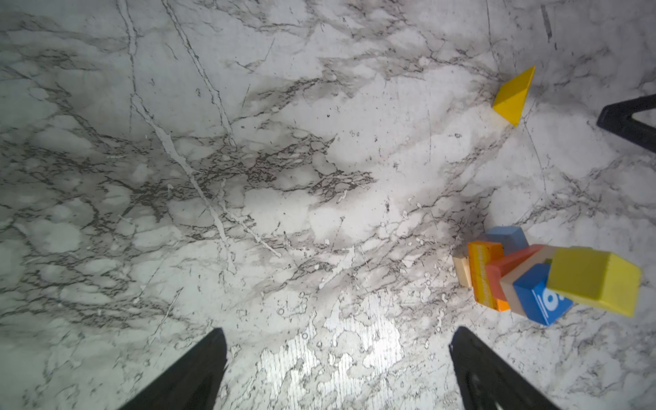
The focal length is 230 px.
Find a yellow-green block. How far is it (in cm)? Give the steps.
Pixel: (591, 275)
Endpoints: (588, 305), (602, 251)
Size in pixels = √((602 − 588)² + (305 − 251)²) = 56 px
True size ≈ 3.3 cm
Depth = focal length × true size ÷ size in pixels = 230 × 3.3 ÷ 56 = 13.6 cm
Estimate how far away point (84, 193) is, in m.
0.17
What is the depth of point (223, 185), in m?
0.20
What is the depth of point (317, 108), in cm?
22.0
